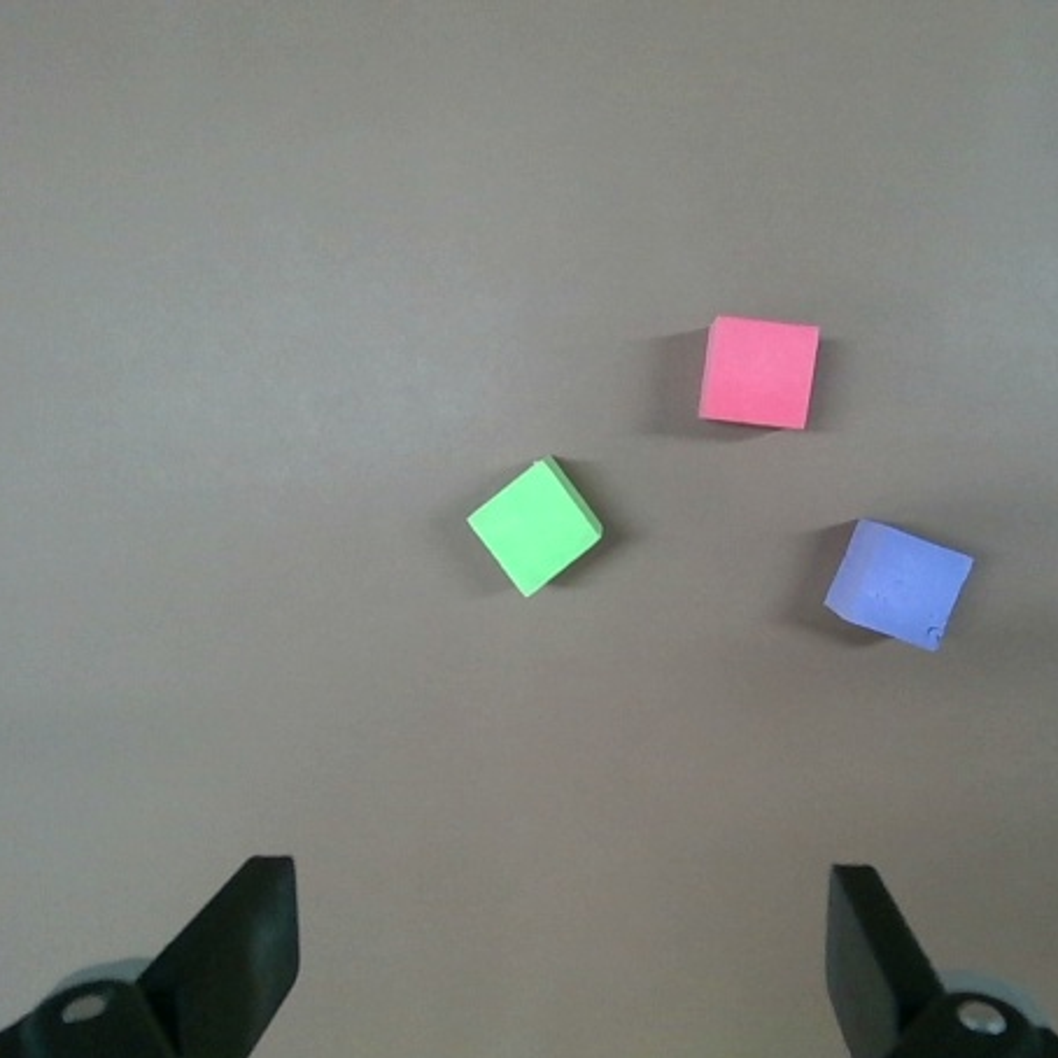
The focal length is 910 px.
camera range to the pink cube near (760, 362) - 53 centimetres
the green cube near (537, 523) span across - 6 centimetres
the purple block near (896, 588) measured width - 7 centimetres
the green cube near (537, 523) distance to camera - 55 centimetres
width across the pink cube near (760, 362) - 6 centimetres
